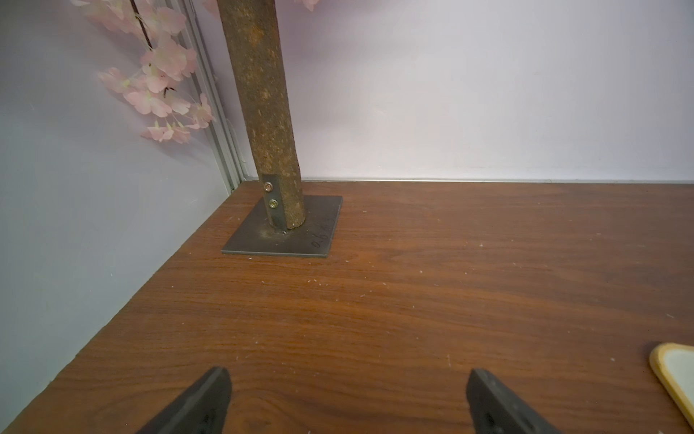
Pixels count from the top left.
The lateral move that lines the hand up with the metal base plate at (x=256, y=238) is 4.9 inches to the left.
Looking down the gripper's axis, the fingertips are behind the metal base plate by 9.1 inches.
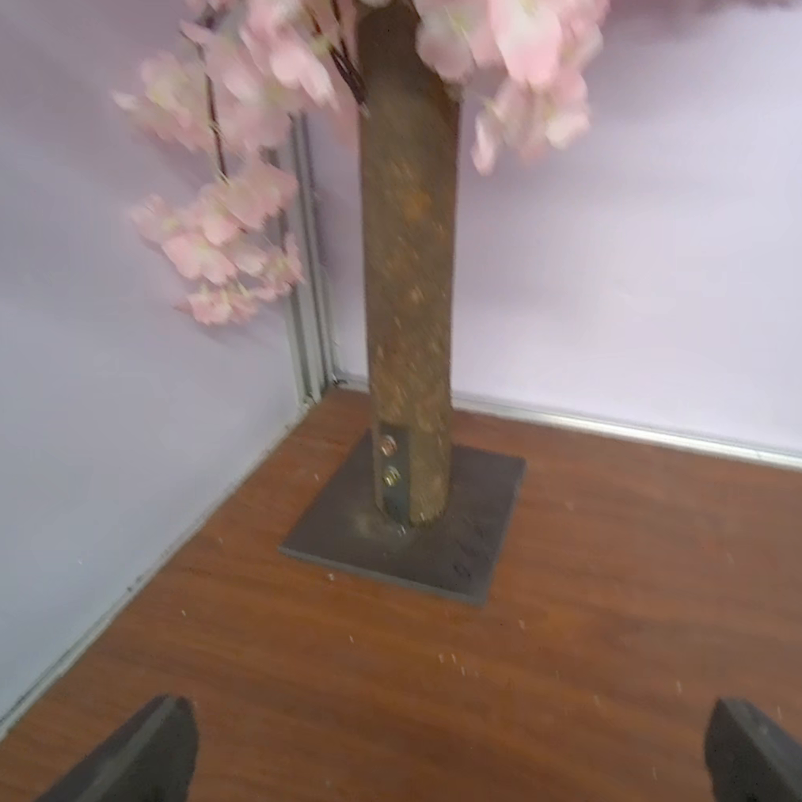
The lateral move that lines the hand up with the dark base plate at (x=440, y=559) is 0.2 inches to the left.
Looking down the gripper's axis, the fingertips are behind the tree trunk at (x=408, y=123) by 8.2 inches.
